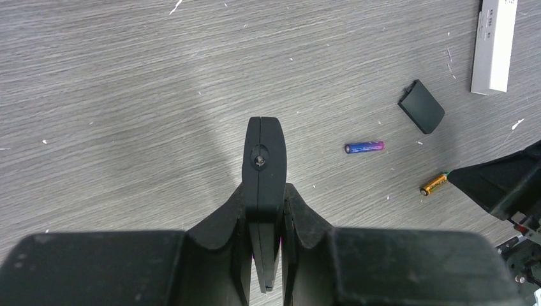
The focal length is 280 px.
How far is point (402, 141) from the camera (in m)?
0.318
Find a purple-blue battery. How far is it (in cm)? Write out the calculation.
Pixel: (374, 146)
Opposite edges: (344, 149), (384, 145)
Span in the image = sqrt((384 - 344)^2 + (149 - 145)^2) = 40 px
Real span ≈ 4.5 cm
Distance from the camera = focal length * real span / span in the image = 280 * 4.5 / 40 = 31.5 cm
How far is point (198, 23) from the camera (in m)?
0.247
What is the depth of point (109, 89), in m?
0.230
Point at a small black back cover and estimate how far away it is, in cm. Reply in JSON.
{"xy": [422, 108], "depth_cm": 31.8}
